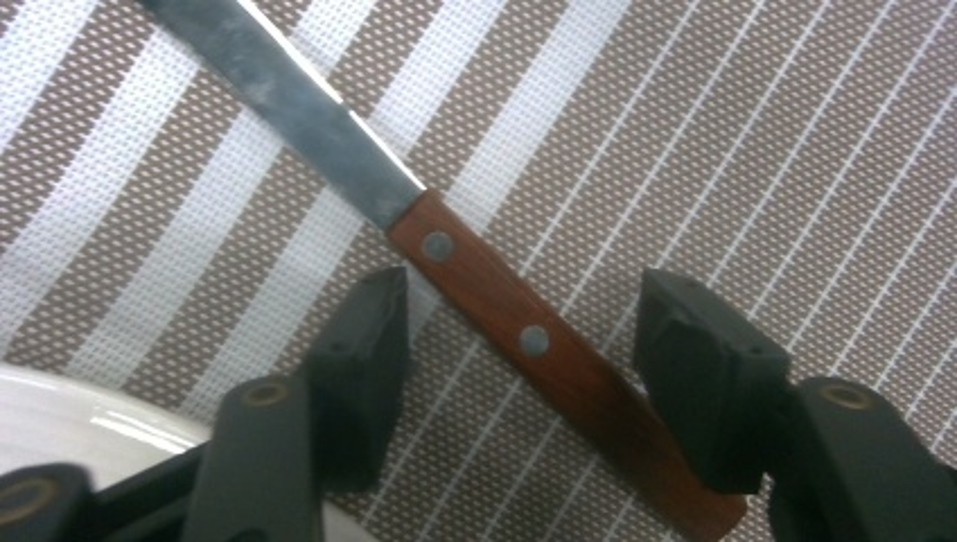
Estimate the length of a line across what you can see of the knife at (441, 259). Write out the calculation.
Physical size ≈ 1.4 cm
Endpoints: (425, 276), (471, 230)
Size in pixels = √((471 - 425)² + (276 - 230)²) = 65 px
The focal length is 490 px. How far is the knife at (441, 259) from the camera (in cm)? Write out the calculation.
Distance = focal length × physical size / size in pixels = 490 × 1.4 / 65 = 10.6 cm
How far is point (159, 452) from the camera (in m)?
0.09
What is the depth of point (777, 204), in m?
0.12
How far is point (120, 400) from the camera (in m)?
0.09
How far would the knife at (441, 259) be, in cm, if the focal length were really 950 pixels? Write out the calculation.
Distance = focal length × physical size / size in pixels = 950 × 1.4 / 65 = 20.5 cm
